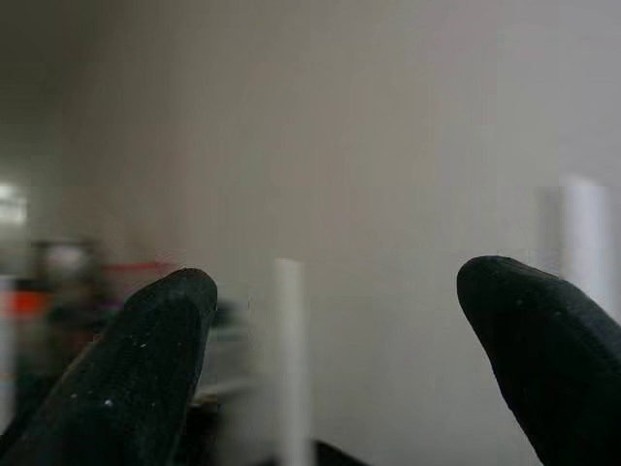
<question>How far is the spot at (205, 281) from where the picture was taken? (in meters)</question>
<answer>0.10 meters or so.</answer>
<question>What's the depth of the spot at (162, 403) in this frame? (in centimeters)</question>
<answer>7 centimeters.</answer>
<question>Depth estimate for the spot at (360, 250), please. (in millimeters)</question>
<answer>Somewhere near 830 millimeters.</answer>
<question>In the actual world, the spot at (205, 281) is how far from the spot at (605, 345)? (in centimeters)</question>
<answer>8 centimeters</answer>
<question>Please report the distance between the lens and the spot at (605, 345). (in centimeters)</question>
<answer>I'd estimate 6 centimeters.</answer>
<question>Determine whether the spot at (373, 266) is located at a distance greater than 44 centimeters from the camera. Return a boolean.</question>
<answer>true</answer>
